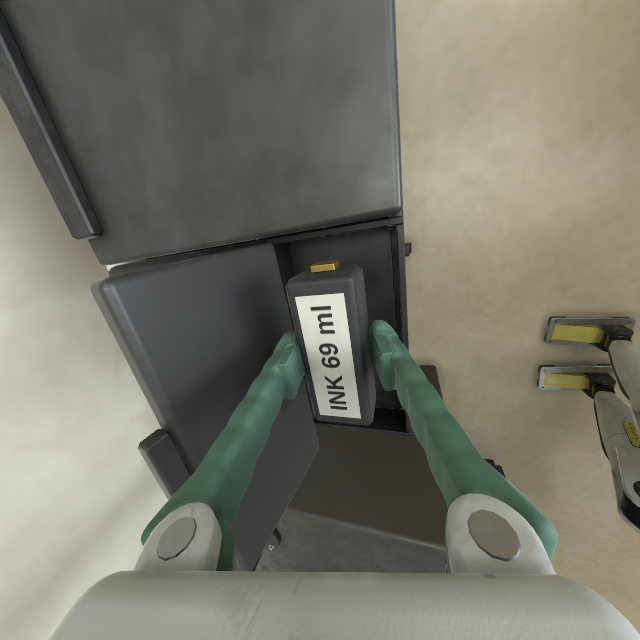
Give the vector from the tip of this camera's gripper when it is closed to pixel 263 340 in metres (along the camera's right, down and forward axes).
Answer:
(-0.058, -0.003, 0.023)

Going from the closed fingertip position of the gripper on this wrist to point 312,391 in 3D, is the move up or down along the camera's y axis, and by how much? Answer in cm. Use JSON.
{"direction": "down", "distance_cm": 3.1}

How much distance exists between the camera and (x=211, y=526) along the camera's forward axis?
0.212 feet

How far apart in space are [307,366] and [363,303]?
5.6 centimetres

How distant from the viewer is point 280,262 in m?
0.26

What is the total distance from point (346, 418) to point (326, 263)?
0.353 feet

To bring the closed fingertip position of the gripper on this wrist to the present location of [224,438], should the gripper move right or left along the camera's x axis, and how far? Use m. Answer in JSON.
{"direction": "left", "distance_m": 0.050}

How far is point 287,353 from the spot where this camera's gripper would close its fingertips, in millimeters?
40

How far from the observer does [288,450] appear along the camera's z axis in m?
0.23

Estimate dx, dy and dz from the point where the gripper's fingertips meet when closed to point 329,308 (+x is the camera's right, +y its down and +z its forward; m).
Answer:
(-0.006, -0.026, -0.033)

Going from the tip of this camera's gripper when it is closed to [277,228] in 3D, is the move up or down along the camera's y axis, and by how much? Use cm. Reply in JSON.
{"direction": "up", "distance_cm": 9.6}

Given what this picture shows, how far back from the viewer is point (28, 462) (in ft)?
1.81

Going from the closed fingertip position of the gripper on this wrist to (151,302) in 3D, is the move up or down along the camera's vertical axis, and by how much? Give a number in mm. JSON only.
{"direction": "up", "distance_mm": 28}

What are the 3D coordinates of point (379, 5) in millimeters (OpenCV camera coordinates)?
(33, -176, 137)

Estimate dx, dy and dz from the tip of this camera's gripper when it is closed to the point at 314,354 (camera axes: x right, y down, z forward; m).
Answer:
(-0.015, 0.003, -0.017)

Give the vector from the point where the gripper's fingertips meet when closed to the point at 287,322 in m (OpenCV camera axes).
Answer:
(-0.042, -0.017, 0.051)

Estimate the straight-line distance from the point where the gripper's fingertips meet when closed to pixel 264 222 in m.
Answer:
0.12

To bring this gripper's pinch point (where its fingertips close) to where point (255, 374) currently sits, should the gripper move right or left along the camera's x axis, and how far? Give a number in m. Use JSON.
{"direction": "left", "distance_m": 0.063}

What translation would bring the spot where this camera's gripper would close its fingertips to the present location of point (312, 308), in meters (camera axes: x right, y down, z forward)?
(-0.016, -0.026, -0.030)

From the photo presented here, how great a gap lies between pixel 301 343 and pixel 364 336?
40 mm
